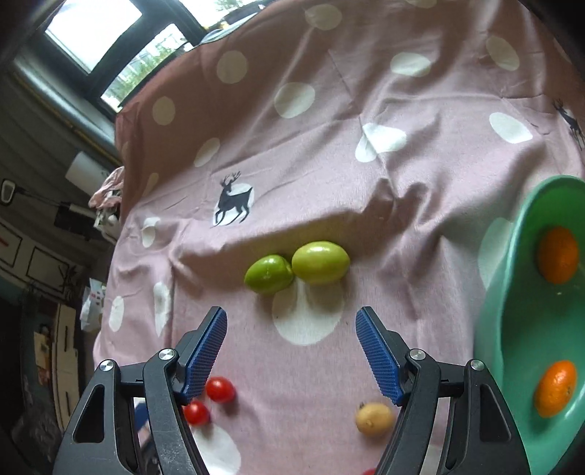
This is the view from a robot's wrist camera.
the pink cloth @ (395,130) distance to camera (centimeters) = 20
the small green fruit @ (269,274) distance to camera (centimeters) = 19
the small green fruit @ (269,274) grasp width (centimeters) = 4
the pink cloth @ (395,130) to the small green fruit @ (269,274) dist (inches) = 8
